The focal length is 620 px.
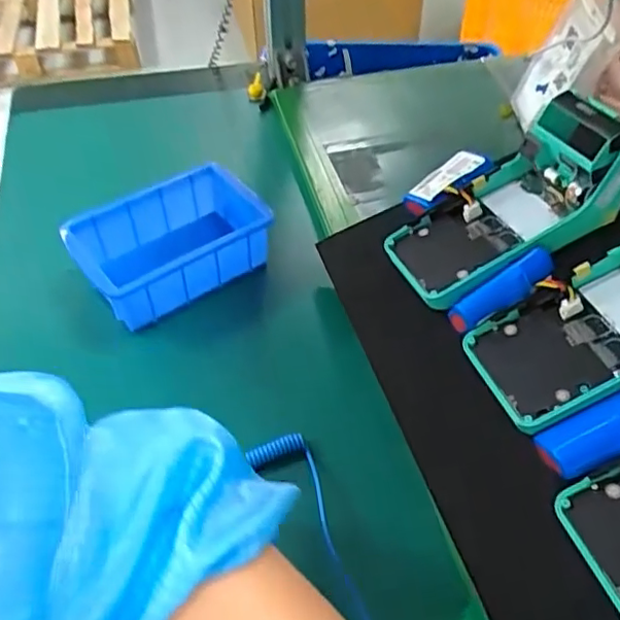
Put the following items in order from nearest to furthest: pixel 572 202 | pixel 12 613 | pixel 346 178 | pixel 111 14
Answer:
pixel 12 613, pixel 572 202, pixel 346 178, pixel 111 14

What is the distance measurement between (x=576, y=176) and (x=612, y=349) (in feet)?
0.395

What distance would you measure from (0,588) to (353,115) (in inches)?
21.27

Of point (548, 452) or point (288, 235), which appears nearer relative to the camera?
point (548, 452)

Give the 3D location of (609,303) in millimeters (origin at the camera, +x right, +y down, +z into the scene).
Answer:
(184, -4, 381)

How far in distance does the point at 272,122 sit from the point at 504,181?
282 millimetres

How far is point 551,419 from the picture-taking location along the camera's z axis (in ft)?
1.113

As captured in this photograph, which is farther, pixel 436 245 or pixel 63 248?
pixel 63 248

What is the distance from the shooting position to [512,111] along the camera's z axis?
2.067 feet

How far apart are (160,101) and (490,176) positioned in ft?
1.123

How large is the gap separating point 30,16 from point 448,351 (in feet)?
6.334

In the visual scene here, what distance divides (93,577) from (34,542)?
2.4cm

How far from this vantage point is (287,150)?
24.21 inches

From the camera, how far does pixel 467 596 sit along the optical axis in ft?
1.128

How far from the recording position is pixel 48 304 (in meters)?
0.737

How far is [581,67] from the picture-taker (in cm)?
54.7

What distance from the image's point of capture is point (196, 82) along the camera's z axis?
0.636 m

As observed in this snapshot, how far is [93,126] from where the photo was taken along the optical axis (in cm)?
60.2

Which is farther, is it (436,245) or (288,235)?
(288,235)

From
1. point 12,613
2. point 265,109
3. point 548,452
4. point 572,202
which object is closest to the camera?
point 12,613

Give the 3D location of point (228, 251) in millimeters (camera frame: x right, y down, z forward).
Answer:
(-62, -44, 471)

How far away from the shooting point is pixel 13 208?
2.268 ft

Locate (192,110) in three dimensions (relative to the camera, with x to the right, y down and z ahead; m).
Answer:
(-0.119, -0.201, 0.624)
